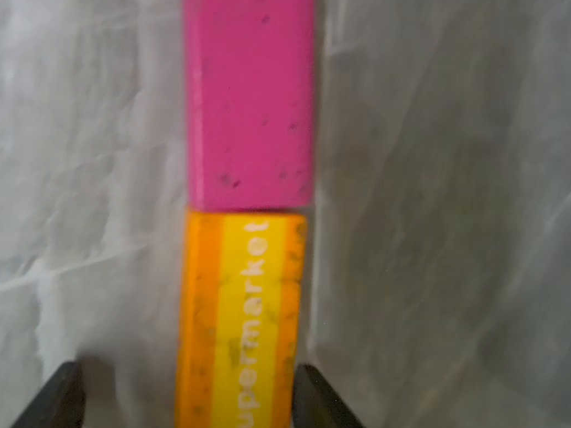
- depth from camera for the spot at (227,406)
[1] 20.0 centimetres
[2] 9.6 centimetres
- [2]
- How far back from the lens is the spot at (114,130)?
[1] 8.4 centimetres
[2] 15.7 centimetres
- [1]
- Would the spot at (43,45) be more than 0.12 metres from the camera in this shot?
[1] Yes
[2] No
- [2]
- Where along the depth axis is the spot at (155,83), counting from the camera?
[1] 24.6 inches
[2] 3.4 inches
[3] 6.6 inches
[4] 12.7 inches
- [2]
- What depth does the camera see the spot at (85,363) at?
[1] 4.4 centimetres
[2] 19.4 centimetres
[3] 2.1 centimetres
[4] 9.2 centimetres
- [4]
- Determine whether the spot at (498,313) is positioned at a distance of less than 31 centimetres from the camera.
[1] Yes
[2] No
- [1]
